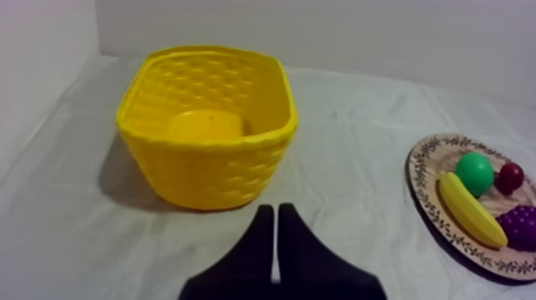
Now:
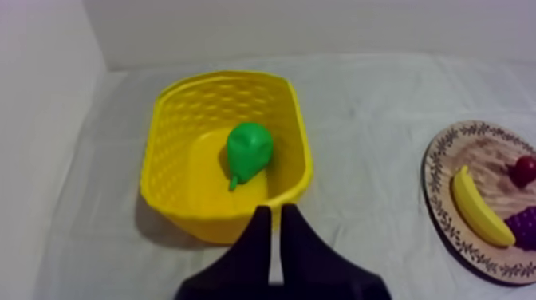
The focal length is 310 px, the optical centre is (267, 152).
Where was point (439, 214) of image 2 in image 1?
[426, 206]
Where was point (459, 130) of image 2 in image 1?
[442, 140]
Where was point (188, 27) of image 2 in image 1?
[185, 22]
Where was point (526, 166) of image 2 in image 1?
[511, 172]
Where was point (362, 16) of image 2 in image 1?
[351, 34]
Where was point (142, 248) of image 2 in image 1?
[99, 206]
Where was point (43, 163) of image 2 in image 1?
[17, 110]
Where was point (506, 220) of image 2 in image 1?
[496, 218]
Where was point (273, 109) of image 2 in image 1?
[259, 92]
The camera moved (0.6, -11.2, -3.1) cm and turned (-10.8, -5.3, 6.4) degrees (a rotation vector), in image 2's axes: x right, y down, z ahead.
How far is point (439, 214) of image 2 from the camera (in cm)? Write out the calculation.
In image 1: (426, 206)
Lens distortion: too large to triangulate
Depth by eye ≈ 39.4 cm
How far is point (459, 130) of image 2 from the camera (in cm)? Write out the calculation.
In image 1: (442, 140)
Lens distortion: too large to triangulate
Depth by eye ≈ 49.4 cm
